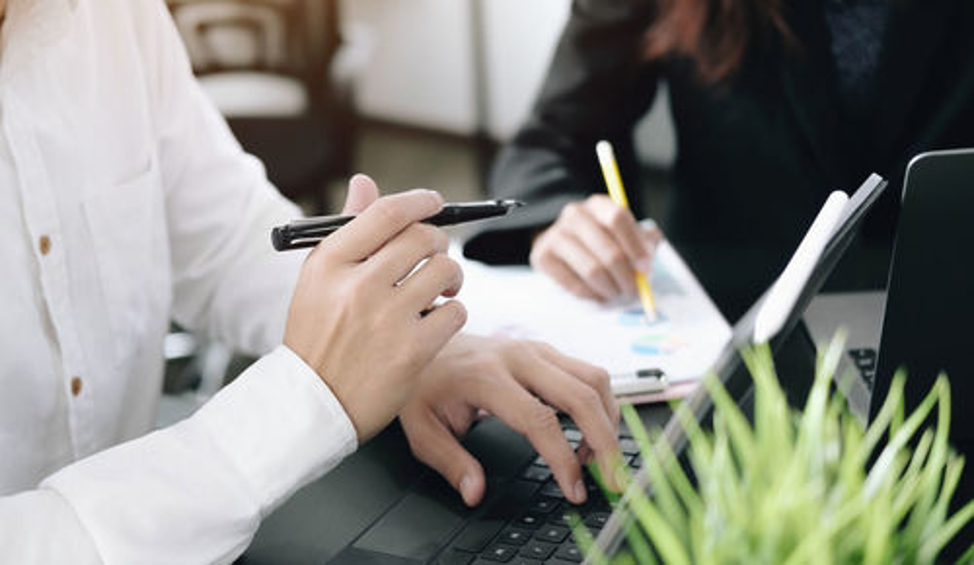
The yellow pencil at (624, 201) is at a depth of 5 feet.
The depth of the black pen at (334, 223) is 4 feet.
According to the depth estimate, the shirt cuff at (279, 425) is 3 feet from the camera.
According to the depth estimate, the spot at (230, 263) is 5 feet from the camera.
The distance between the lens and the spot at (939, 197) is 3 feet.
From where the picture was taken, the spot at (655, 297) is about 4 feet away.
